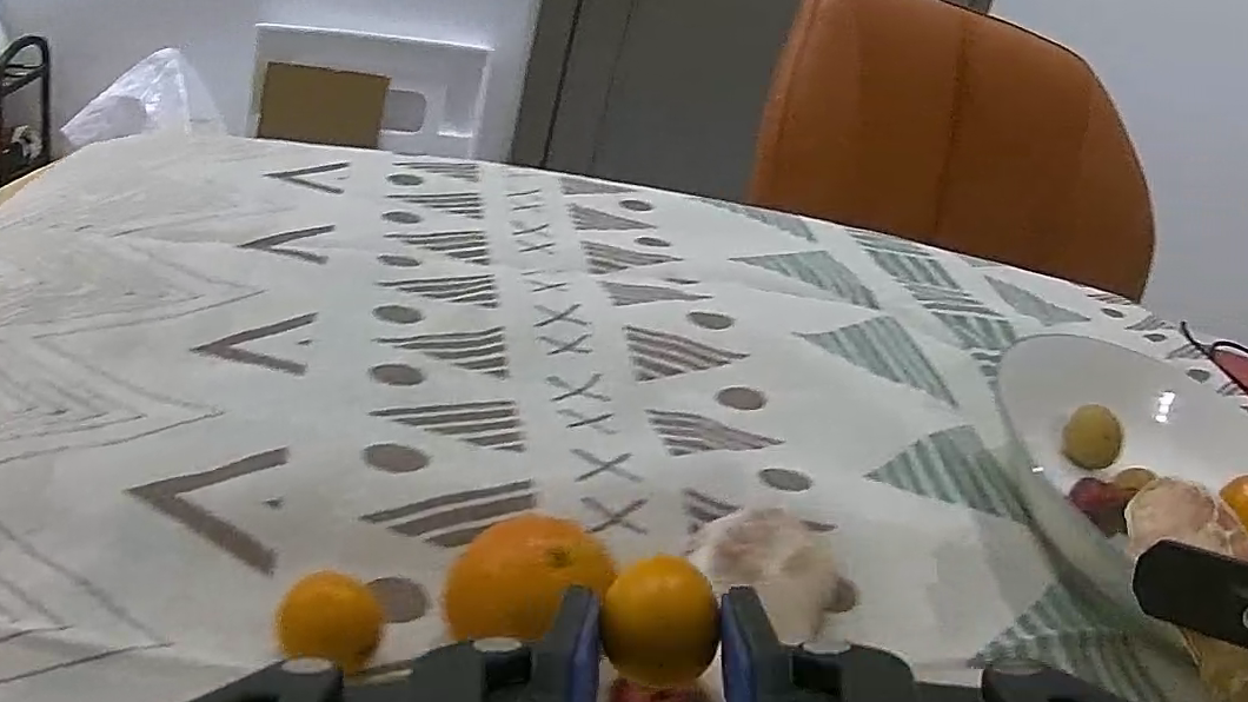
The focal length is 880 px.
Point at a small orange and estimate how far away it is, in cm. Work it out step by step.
Pixel: (513, 573)
Endpoints: (450, 629), (585, 531)
Span in pixels = sqrt((585 - 450)^2 + (629 - 531)^2) = 167 px
Real span ≈ 3.8 cm
Depth = focal length * real span / span in pixels = 880 * 3.8 / 167 = 20.0 cm
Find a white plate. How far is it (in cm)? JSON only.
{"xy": [1181, 429], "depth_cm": 36.7}
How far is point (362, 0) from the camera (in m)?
1.431
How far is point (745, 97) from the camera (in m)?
1.653
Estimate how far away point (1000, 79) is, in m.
0.781
